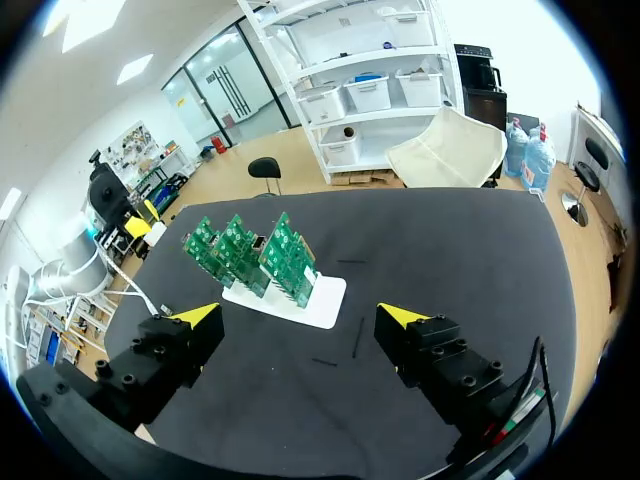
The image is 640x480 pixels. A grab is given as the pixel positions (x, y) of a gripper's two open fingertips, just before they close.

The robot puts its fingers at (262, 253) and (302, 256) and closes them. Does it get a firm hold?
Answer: Yes

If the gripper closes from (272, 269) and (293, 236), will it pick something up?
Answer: No

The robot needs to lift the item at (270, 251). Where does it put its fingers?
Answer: [[266, 282], [297, 226]]

